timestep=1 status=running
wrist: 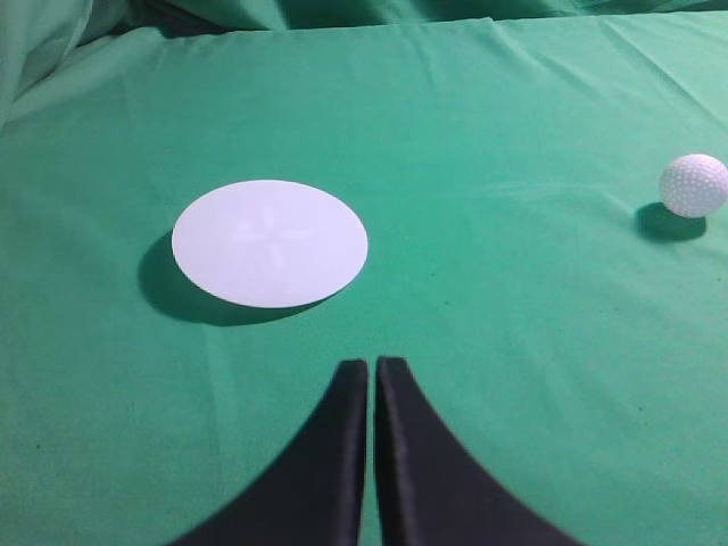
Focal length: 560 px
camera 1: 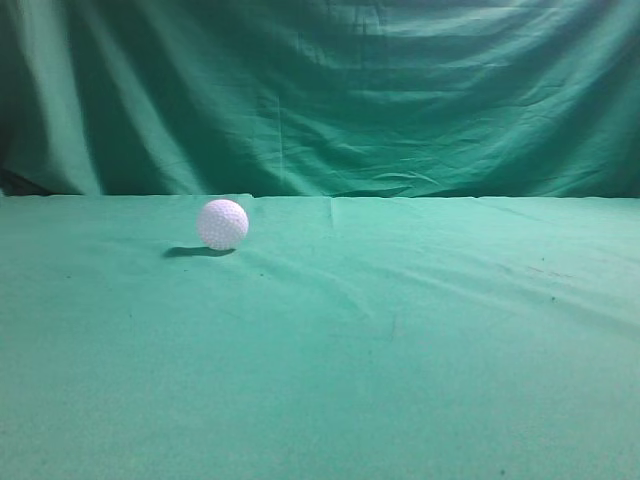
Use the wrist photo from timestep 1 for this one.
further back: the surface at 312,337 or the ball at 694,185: the ball at 694,185
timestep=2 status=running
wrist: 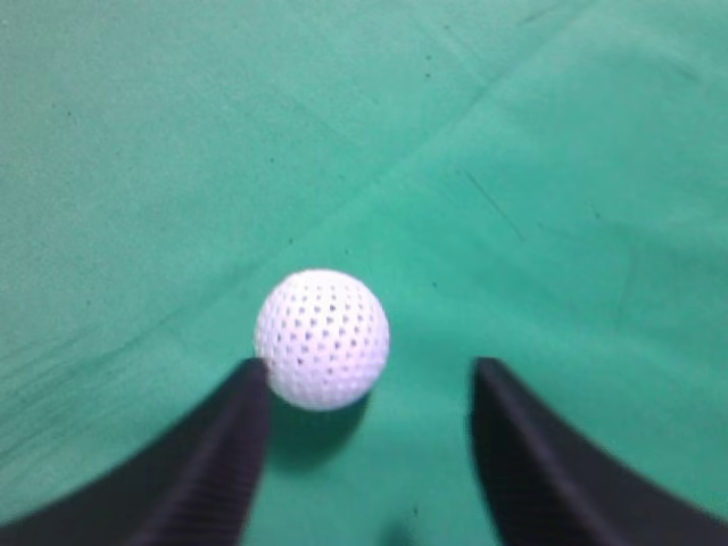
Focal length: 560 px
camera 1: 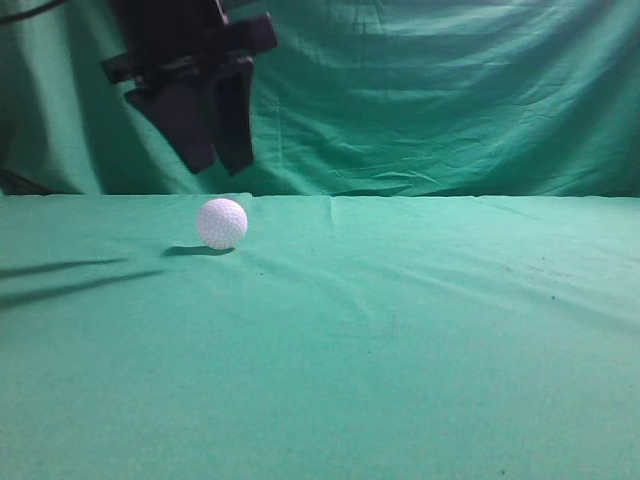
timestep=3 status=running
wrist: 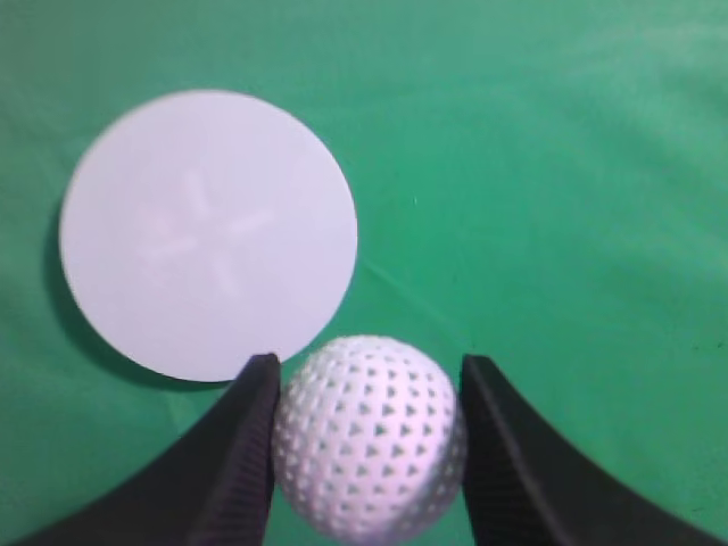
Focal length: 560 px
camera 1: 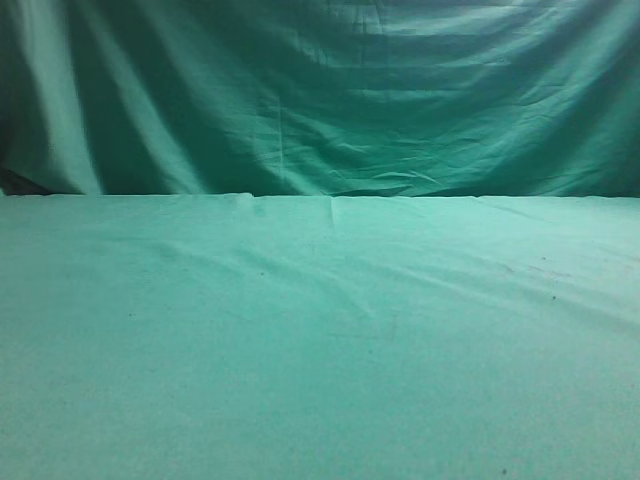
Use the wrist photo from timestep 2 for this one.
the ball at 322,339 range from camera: 154 mm
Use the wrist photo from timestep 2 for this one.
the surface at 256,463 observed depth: 108 mm
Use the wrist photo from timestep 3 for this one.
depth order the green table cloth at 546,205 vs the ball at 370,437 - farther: the green table cloth
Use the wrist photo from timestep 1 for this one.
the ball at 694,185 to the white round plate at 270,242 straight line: 263 mm
